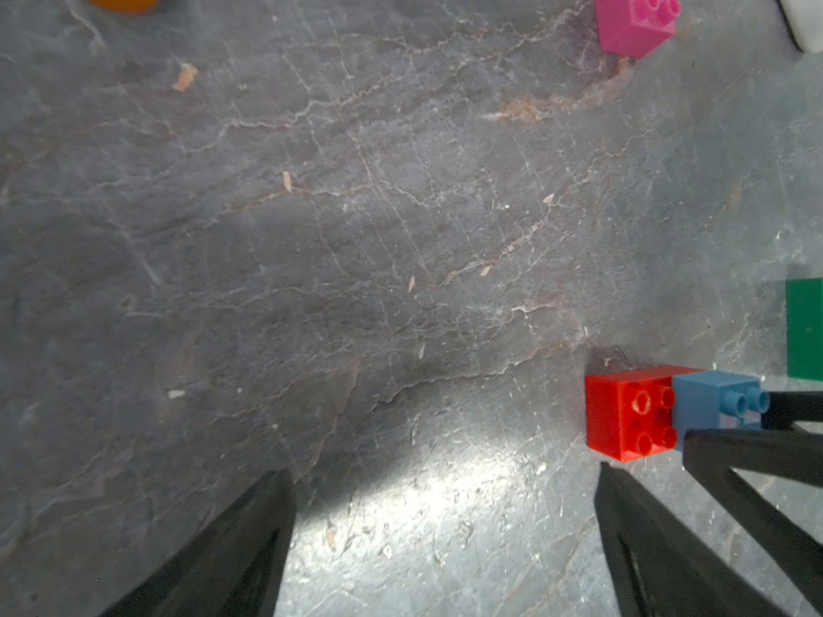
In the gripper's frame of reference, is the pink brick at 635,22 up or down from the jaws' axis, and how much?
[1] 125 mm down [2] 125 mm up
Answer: [2]
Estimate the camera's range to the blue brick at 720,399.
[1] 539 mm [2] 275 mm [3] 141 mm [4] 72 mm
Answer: [3]
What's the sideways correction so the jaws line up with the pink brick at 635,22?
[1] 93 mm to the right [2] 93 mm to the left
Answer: [1]
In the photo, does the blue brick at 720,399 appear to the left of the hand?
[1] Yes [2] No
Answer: [2]
